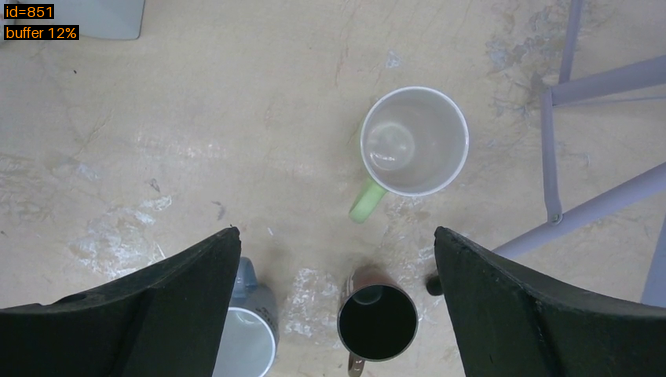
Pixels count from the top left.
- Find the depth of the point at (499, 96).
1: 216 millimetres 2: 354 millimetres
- 2
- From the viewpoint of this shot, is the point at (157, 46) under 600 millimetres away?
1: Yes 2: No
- 1
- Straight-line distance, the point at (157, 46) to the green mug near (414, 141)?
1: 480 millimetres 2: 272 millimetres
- 2
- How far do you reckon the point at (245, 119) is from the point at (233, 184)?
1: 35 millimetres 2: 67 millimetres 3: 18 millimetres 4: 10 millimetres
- 2
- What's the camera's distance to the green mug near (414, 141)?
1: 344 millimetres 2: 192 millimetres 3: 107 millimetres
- 1
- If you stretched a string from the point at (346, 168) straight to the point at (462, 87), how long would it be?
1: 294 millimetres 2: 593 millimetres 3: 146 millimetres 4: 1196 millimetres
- 3
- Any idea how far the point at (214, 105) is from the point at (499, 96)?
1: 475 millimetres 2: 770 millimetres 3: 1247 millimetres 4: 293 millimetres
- 4
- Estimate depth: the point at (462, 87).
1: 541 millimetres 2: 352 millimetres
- 2
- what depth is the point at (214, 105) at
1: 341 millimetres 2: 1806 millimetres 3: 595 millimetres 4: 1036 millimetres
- 1
